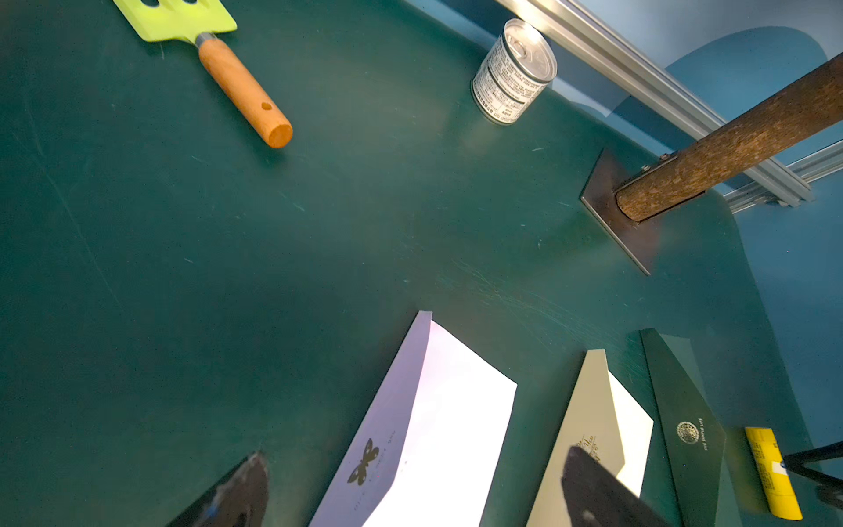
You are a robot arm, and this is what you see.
Operator: For alignment with the green envelope, would you move the gripper left or right? Reply in plain English.
Robot: I'd say right.
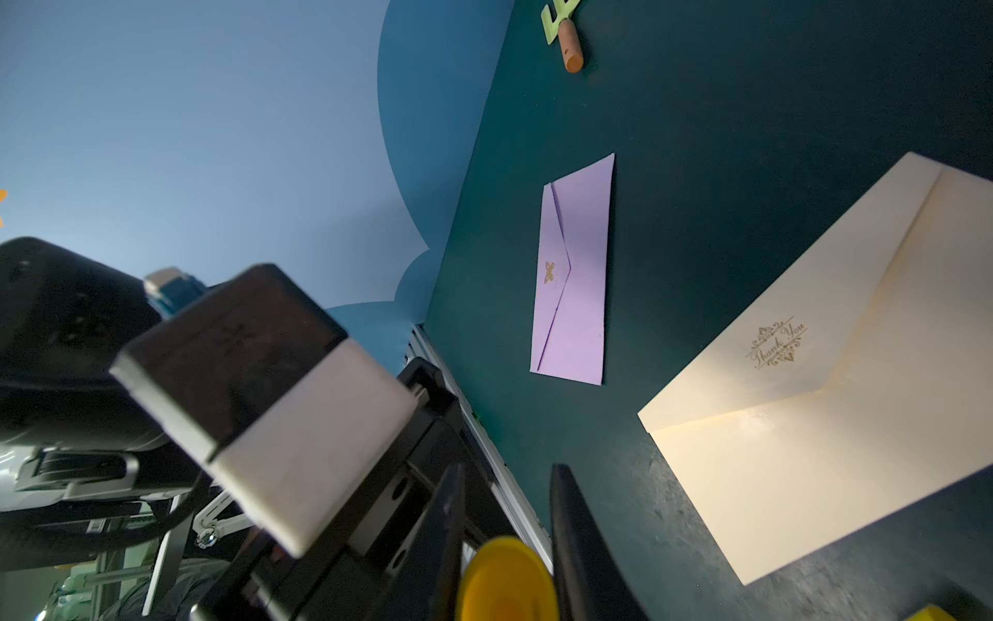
Operator: For alignment with the cream envelope located at <825, 415>, would you move the gripper left or right? Reply in plain English.
Robot: I'd say right.
